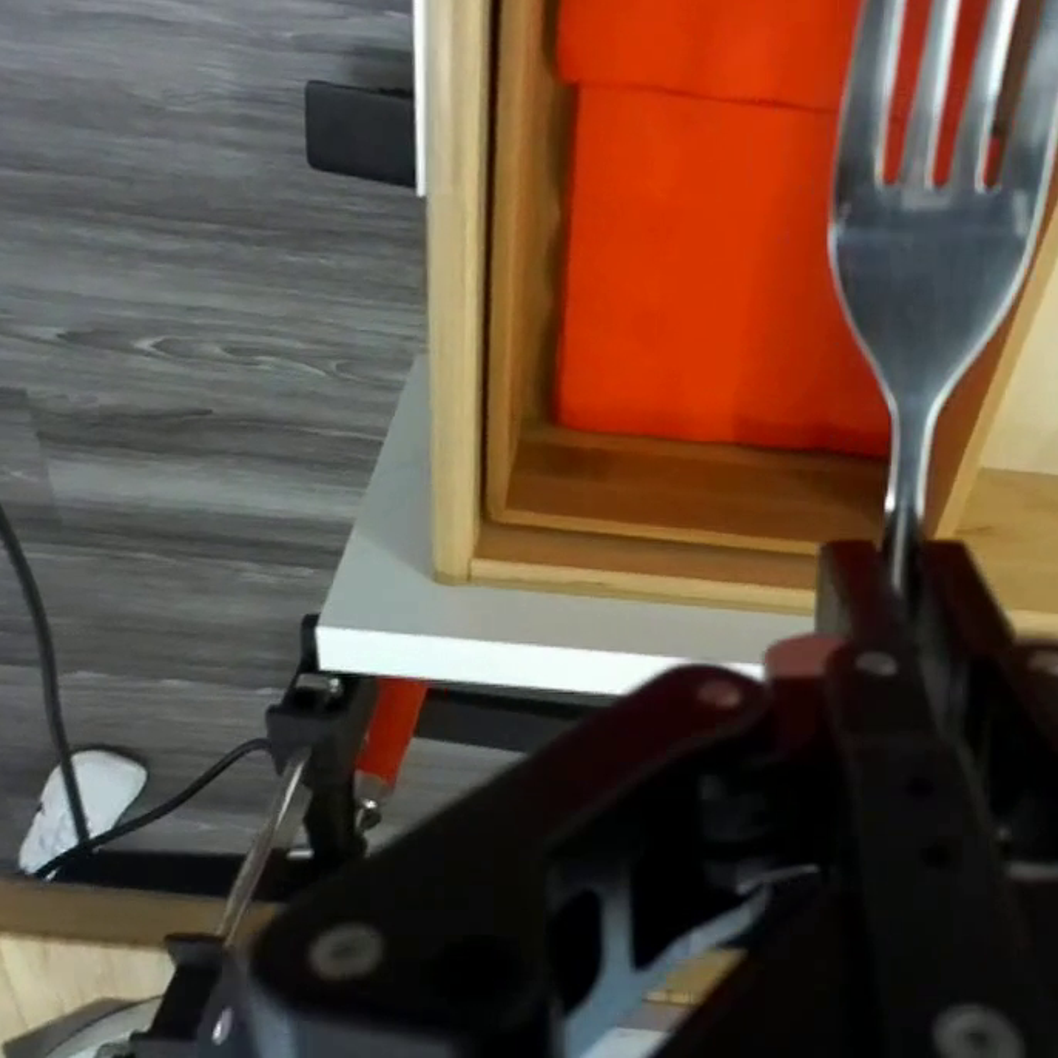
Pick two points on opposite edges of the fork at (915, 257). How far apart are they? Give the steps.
Physical size ~ 2.7 cm
Opposite edges: (828, 241), (1022, 278)
Size in pixels = sqrt((1022 - 828)**2 + (278 - 241)**2) = 197 px
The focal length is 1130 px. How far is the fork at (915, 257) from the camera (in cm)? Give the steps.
Distance from the camera = focal length * physical size / size in pixels = 1130 * 2.7 / 197 = 15.5 cm
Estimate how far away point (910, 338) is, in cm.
15.7
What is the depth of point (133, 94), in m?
1.078
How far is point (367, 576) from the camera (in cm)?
36.8
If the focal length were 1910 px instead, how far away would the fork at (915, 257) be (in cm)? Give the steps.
Distance from the camera = focal length * physical size / size in pixels = 1910 * 2.7 / 197 = 26.2 cm
